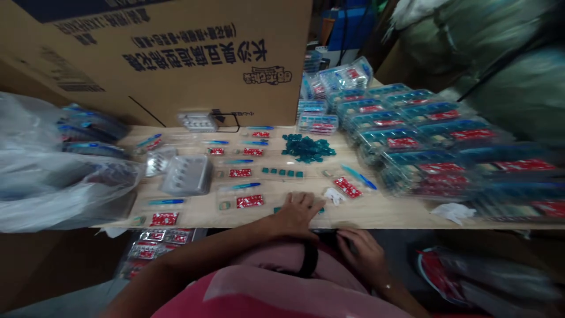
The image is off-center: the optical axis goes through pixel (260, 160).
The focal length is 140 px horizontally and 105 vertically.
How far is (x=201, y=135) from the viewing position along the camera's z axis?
0.630m

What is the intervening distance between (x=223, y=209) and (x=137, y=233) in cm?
122.2

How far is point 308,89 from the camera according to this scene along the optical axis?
0.618 m

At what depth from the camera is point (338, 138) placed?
55.1cm

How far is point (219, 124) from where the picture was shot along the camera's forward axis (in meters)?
0.640

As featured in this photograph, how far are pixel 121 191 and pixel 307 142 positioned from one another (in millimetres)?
604

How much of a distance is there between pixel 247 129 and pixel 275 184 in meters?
0.352

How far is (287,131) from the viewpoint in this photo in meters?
0.602

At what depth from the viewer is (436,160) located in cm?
34.0

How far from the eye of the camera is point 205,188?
0.426 meters

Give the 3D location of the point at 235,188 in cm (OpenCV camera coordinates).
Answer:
(-7.8, 11.7, 43.6)

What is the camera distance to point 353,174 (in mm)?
430

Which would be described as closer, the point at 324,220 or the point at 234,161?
the point at 324,220

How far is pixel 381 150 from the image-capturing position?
38.7 cm

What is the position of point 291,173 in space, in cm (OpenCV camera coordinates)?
(9.8, 6.0, 45.1)

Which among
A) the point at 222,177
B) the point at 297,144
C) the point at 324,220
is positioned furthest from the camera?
the point at 297,144

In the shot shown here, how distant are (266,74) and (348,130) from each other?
0.369 meters

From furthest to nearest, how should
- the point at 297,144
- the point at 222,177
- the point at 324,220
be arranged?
the point at 297,144 → the point at 222,177 → the point at 324,220

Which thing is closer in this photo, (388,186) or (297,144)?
(388,186)

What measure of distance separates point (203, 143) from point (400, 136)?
2.173 feet

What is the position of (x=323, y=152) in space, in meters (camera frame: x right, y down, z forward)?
(0.220, -0.032, 0.491)

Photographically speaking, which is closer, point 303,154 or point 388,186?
point 388,186

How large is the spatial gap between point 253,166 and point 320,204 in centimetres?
24.8
